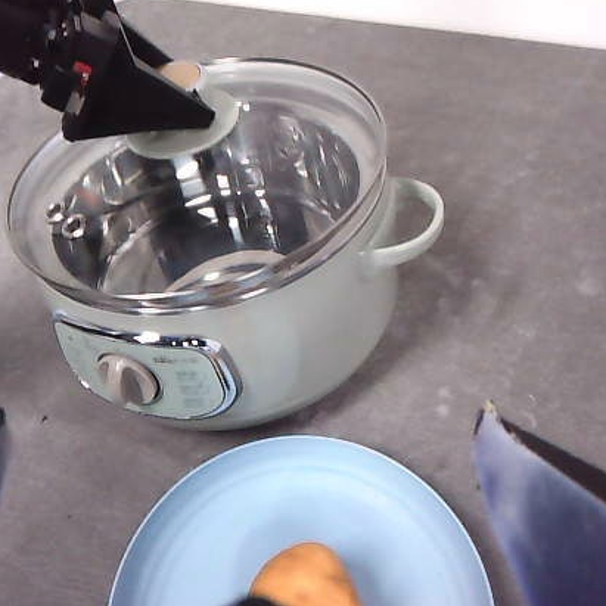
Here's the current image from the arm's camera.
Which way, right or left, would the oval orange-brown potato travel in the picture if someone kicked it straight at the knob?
left

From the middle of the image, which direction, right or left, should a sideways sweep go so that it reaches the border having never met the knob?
right

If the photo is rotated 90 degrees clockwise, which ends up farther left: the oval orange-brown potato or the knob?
the oval orange-brown potato

